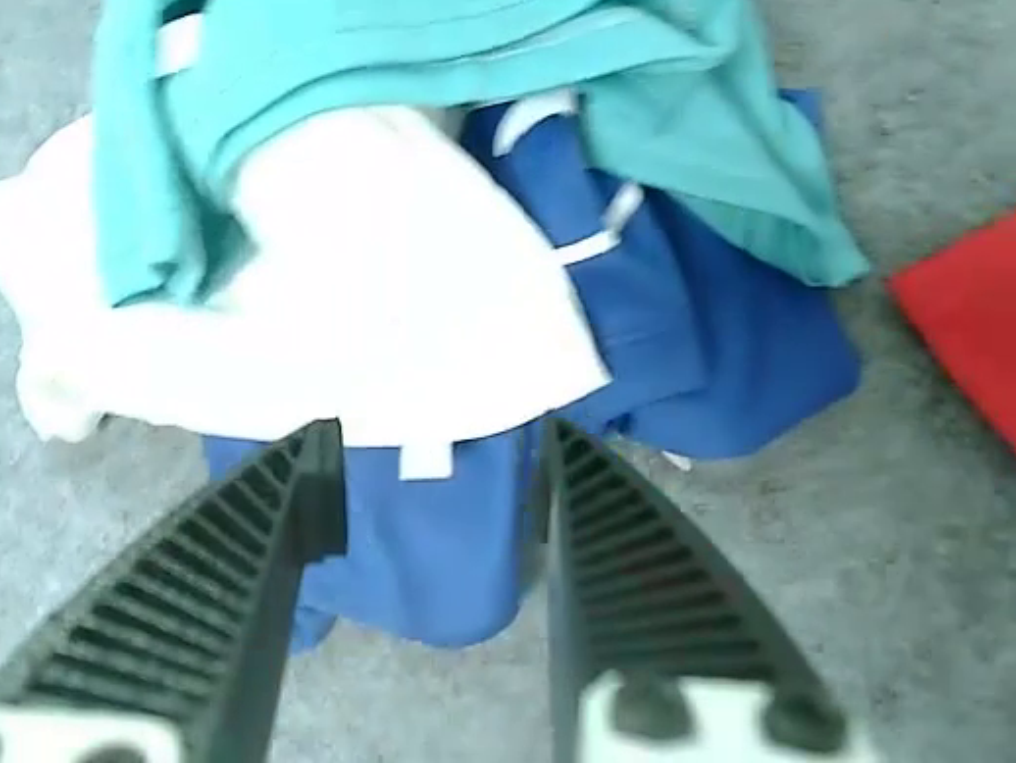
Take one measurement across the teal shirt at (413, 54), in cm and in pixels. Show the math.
Actual span ≈ 19.6 cm
Opposite edges: (95, 64), (766, 45)
Apparent span = √((766 − 95)² + (64 − 45)²) = 671 px
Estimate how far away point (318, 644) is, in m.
0.29
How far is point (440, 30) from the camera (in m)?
0.21
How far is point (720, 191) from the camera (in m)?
0.24
